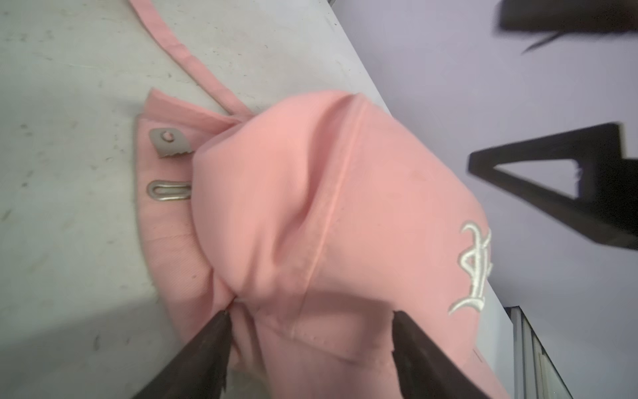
To get the tool pointing straight at the pink strap, which way do I go and by how much, in centimeters? 11.3 to the left, 11.7 up
20 centimetres forward along the gripper axis — would that still leave it short of the pink strap? Answer yes or no. no
